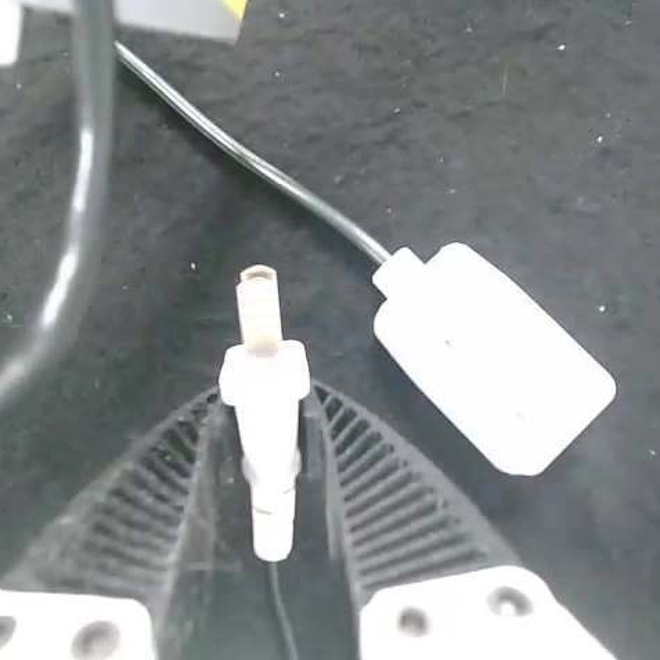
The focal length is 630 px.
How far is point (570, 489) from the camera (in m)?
0.151
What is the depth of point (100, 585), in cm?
8.0
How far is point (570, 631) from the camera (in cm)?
7.2
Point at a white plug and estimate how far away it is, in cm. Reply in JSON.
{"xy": [475, 342], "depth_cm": 13.5}
